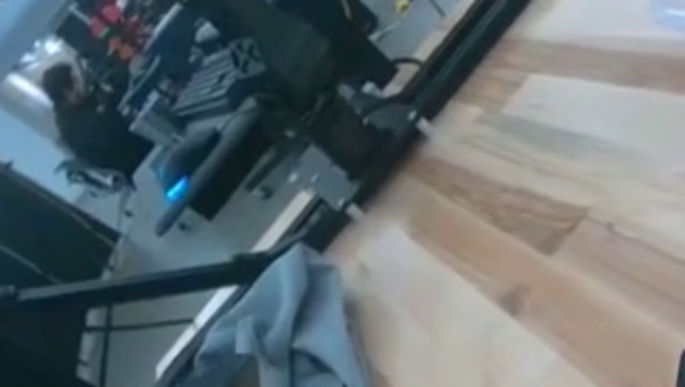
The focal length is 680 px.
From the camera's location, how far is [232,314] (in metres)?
0.542

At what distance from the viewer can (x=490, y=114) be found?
59.6 cm

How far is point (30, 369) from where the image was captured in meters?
0.634

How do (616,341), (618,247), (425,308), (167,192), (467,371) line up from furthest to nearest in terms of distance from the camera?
1. (167,192)
2. (425,308)
3. (467,371)
4. (618,247)
5. (616,341)

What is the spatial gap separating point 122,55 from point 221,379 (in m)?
4.797

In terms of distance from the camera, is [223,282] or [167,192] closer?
[223,282]

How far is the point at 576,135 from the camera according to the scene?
0.475m

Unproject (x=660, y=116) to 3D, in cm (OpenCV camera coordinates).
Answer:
(20.0, -4.8, 41.7)

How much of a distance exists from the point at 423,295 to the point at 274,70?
25.0 centimetres

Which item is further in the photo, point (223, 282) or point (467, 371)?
point (223, 282)

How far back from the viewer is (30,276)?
15.194 feet

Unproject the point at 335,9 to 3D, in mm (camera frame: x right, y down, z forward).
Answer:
(-8, -277, 1073)

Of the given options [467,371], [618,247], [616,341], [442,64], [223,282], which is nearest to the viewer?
[616,341]

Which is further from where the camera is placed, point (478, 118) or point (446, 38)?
point (446, 38)

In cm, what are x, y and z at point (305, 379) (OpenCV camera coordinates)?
(-2.6, 13.3, 48.1)

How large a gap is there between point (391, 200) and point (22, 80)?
15.688 feet

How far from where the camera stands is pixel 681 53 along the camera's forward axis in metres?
0.442

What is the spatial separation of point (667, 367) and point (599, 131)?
0.203 metres

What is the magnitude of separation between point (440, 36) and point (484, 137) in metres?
0.274

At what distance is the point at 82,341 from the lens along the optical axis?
4588 mm

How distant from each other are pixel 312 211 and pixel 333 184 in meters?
0.041

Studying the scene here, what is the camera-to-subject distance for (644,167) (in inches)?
15.76

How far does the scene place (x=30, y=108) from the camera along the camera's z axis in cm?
489.0
